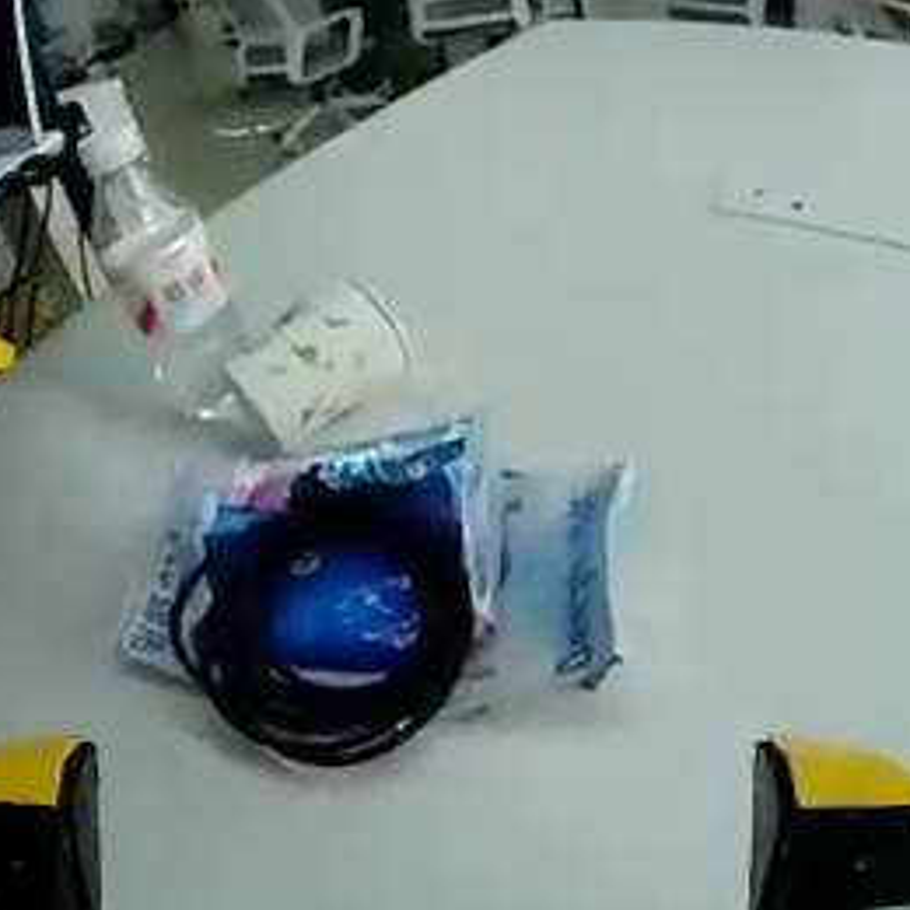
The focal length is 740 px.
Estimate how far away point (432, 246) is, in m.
0.52
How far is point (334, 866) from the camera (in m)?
0.21
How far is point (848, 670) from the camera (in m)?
0.21
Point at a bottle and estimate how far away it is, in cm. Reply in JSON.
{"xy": [148, 232], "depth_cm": 34.8}
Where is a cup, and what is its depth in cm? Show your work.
Position in the image: (337, 351)
Edges: (246, 409), (389, 315)
Size in pixels = √((389 − 246)² + (409 − 315)²) = 171 px
Actual size ≈ 8.4 cm
Depth = focal length × actual size / size in pixels = 740 × 8.4 / 171 = 36.4 cm
